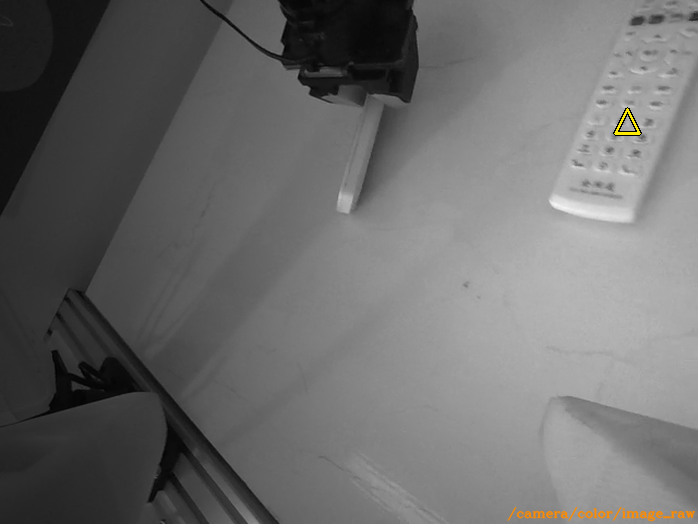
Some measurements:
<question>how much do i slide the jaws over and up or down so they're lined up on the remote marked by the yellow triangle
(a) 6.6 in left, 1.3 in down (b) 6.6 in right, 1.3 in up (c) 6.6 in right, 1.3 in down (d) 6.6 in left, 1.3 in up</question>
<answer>b</answer>
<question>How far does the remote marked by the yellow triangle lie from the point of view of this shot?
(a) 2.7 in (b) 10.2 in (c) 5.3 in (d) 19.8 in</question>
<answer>b</answer>
